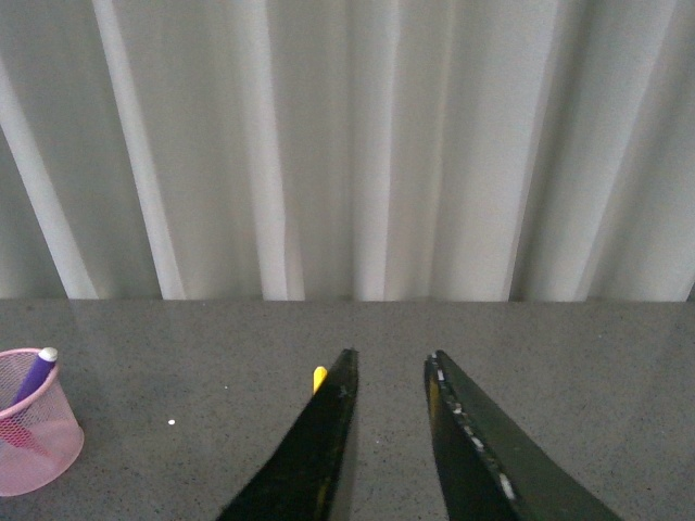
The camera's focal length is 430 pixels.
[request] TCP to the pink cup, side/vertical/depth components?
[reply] left 27.5 cm, down 24.8 cm, forward 17.0 cm
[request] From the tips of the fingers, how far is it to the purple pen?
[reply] 37.5 cm
